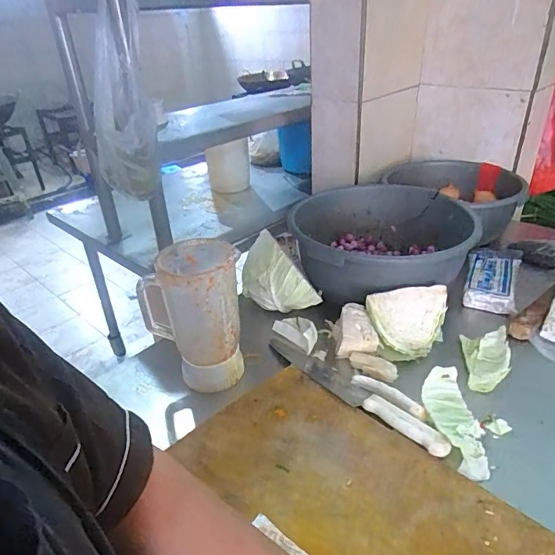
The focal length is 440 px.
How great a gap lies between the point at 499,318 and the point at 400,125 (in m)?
0.604

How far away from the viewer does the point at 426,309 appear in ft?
2.478

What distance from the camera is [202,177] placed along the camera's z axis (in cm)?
152.3

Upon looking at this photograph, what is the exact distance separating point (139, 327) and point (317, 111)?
5.014 ft

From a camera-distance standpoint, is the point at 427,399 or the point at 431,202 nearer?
the point at 427,399

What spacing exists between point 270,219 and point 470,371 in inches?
29.32

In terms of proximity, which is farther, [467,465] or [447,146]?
[447,146]

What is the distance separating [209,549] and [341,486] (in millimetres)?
234

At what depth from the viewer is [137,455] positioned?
0.353 meters

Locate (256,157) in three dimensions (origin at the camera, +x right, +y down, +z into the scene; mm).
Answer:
(-80, -463, 1687)

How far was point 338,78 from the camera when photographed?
102.2 cm

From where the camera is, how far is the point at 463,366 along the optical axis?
0.717 m

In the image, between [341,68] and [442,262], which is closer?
[442,262]

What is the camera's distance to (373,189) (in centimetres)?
104.2

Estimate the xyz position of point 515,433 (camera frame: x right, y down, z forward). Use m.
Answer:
(0.330, 0.216, 0.606)

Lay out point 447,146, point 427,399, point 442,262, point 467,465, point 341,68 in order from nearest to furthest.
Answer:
1. point 467,465
2. point 427,399
3. point 442,262
4. point 341,68
5. point 447,146

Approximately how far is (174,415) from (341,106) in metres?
0.794

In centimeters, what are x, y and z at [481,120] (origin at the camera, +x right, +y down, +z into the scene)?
(53.4, -41.1, 114.9)

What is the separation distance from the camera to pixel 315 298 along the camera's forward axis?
0.831 metres

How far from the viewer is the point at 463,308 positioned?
0.866 m

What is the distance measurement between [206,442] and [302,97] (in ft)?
3.398

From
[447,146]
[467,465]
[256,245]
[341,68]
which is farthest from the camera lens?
[447,146]

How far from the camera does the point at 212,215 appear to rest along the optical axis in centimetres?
129.6
